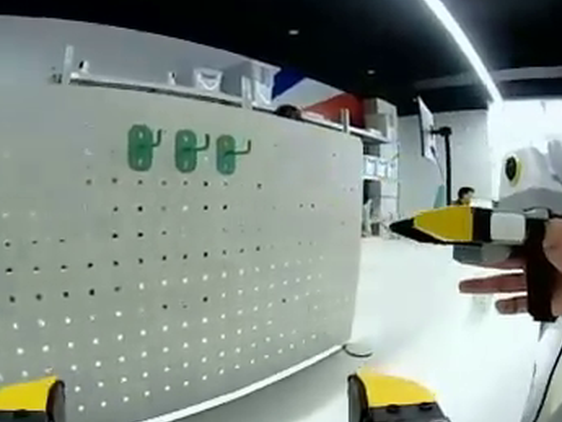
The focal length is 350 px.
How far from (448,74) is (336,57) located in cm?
184.1

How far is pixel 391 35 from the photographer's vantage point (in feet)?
10.99

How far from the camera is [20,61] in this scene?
195.2 cm

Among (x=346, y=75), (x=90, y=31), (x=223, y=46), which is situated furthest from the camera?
(x=346, y=75)

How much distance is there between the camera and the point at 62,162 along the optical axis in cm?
25.2

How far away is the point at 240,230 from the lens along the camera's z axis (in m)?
0.40

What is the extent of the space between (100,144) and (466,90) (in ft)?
18.84

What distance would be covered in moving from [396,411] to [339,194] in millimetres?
471

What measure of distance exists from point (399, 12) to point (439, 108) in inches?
113.38

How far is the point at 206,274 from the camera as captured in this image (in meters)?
0.37

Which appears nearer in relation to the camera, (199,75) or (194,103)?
(194,103)

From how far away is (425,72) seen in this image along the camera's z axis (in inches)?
168.36

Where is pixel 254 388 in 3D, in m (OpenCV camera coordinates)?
(-0.027, 0.249, 0.440)

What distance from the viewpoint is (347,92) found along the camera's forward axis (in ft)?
15.95

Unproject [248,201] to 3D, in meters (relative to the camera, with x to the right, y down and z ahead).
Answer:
(-0.038, -0.012, 0.407)

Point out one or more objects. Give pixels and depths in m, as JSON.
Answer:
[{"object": "white perforated mounting plate", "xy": [85, 263], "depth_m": 0.272}]

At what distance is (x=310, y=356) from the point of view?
1.731 feet

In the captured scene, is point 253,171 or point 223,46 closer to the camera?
point 253,171
